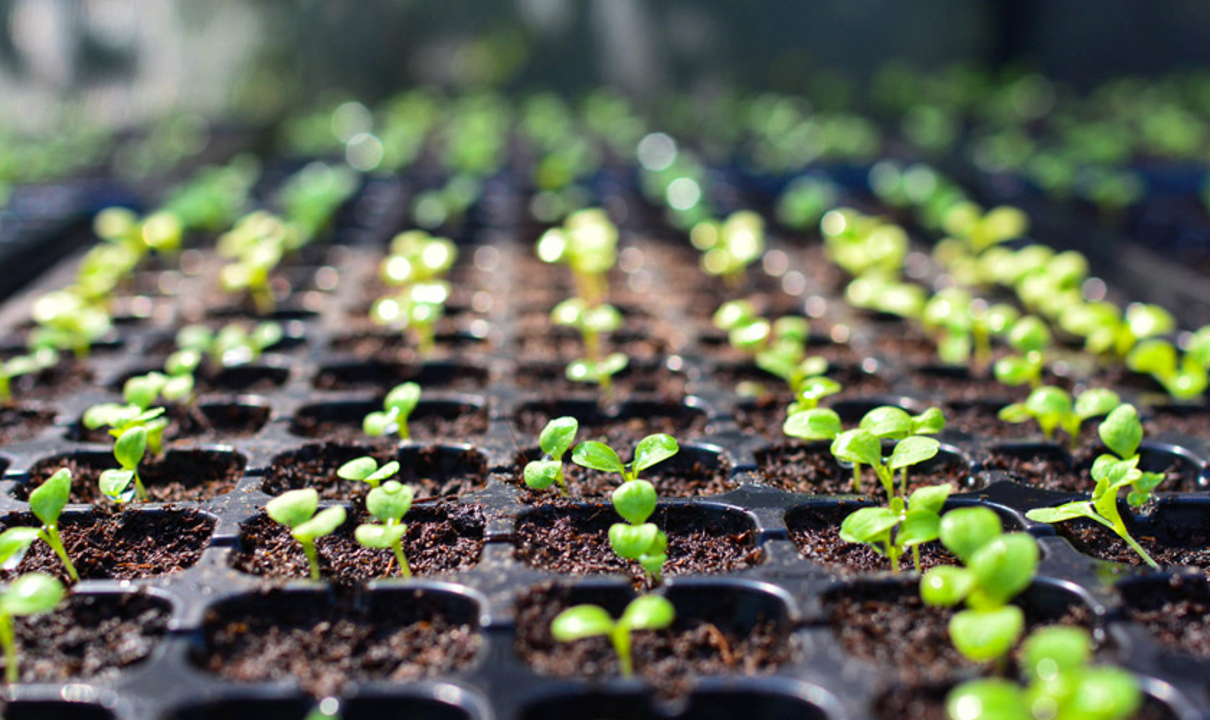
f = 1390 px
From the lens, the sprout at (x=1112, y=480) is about 20.8 cm away.
